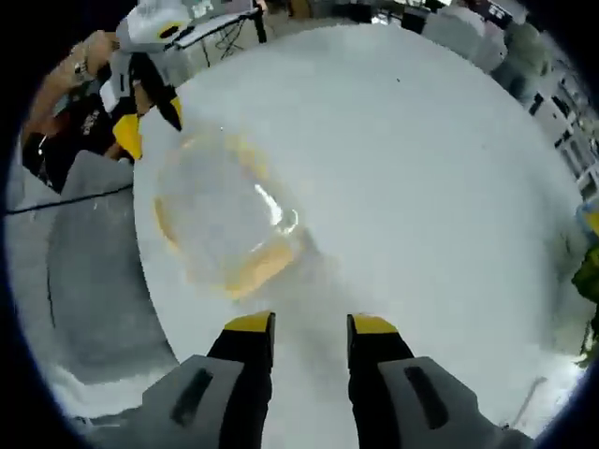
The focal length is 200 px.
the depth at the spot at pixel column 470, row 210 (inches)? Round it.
8 in
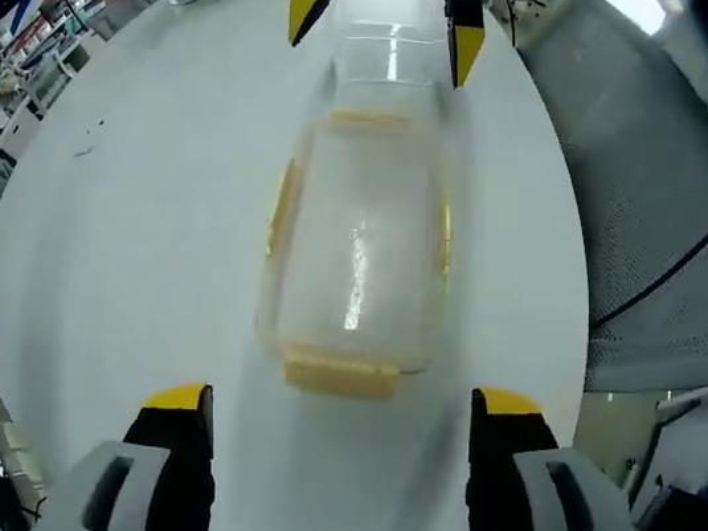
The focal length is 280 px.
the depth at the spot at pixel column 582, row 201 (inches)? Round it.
8 in
